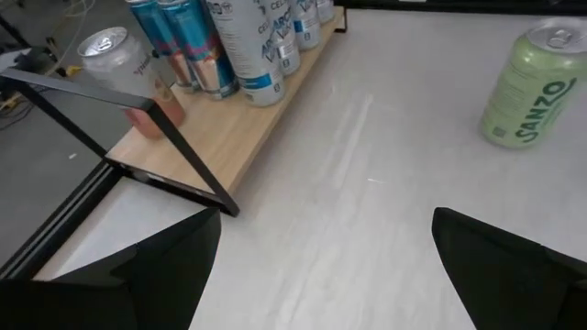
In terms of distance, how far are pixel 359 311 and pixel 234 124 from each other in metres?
0.254

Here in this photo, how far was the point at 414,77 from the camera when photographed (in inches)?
17.16

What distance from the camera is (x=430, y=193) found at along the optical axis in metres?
0.322

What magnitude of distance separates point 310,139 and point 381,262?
18.2 cm

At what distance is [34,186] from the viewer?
1.692 metres

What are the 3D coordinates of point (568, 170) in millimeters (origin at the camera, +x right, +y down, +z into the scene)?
(287, 2, 310)

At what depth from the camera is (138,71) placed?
1.050ft

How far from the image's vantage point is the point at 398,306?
26.3cm

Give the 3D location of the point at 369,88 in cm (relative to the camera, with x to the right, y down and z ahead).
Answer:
(10.8, -11.8, 43.8)

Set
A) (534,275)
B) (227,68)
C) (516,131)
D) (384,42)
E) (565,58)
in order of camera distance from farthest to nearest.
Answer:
1. (384,42)
2. (227,68)
3. (516,131)
4. (565,58)
5. (534,275)

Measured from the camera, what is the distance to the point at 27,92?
294 mm

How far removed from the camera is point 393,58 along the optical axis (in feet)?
1.543

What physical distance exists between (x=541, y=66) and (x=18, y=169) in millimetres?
2475

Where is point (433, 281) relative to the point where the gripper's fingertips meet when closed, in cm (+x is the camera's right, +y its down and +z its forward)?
(11.5, 8.5, 16.0)

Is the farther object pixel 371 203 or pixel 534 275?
pixel 371 203

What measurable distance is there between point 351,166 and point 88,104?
243.4 cm

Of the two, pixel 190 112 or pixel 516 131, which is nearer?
pixel 516 131

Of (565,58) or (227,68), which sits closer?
(565,58)

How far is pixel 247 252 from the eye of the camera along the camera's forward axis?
0.319m

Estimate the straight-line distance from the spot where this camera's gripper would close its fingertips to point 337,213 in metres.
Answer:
0.223

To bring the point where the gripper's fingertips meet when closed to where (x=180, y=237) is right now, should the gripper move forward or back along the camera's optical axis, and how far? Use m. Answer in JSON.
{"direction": "back", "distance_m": 0.030}

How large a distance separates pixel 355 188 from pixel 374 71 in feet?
0.714

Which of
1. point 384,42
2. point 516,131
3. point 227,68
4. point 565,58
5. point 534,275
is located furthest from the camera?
point 384,42

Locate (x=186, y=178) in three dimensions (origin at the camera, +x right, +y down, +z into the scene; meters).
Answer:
(-0.123, 0.012, 0.333)

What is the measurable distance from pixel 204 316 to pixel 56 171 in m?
1.967

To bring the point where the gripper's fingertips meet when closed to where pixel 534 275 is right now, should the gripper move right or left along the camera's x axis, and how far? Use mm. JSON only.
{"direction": "right", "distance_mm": 42}

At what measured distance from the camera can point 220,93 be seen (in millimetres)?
401
